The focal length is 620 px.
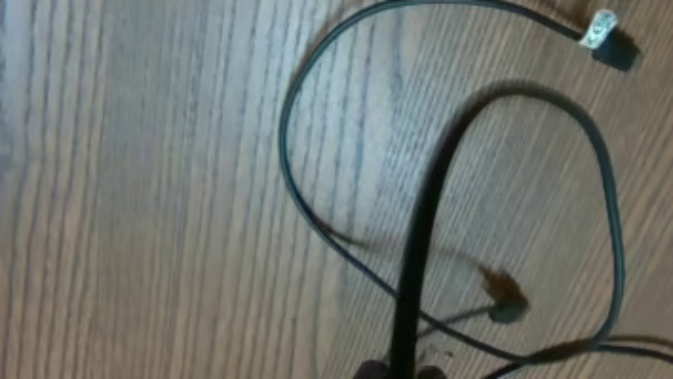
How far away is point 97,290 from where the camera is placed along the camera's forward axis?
0.310 m

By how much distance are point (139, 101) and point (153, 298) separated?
103 millimetres

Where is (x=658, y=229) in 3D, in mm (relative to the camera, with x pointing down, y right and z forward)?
(21, 171, 311)

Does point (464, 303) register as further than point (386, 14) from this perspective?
Yes

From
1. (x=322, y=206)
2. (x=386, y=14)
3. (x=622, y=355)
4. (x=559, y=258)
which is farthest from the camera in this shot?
(x=622, y=355)

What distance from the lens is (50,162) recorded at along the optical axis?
10.82 inches

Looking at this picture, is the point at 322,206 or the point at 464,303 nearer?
the point at 322,206

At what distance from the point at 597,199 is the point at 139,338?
0.794 feet

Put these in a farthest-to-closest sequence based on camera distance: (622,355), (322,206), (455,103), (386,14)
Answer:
(622,355) > (322,206) > (455,103) > (386,14)

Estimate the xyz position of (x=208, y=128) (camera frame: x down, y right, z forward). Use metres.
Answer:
(-0.026, -0.054, 0.270)

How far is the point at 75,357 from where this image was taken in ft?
1.084

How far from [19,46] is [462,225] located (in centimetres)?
20.4

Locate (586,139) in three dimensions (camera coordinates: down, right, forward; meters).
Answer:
(-0.023, 0.119, 0.281)

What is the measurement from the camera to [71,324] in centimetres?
31.9

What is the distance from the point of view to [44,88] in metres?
0.258

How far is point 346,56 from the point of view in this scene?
256mm

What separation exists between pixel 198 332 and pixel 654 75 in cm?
25.6

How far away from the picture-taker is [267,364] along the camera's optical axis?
1.122 feet

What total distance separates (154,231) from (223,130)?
0.201 ft

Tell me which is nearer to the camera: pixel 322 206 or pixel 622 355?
pixel 322 206

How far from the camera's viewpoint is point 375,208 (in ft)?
0.965

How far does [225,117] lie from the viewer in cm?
26.8

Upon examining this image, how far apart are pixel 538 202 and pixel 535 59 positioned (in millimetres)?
75
